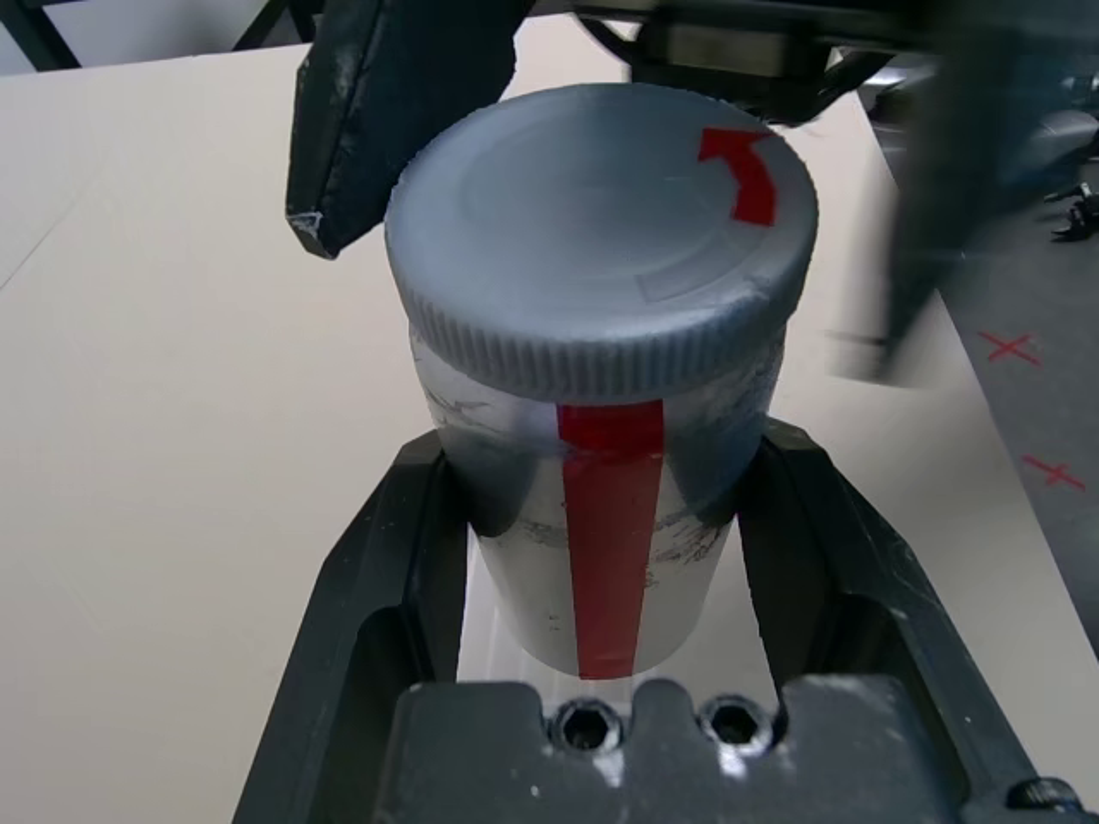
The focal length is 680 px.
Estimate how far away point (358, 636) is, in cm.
7.6
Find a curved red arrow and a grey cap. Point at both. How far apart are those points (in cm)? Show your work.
Curved red arrow: pixel (730, 145), depth ≈ 7.9 cm
Grey cap: pixel (601, 244), depth ≈ 7.1 cm
Offset across the image ≈ 2.1 cm
Depth offset = 7.9 - 7.1 = 0.8 cm
Straight-line distance = √(offset across the image² + depth offset²) = √(2.1² + 0.8²) = 2.2 cm
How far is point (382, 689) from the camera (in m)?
0.081
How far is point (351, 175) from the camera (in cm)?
7.8
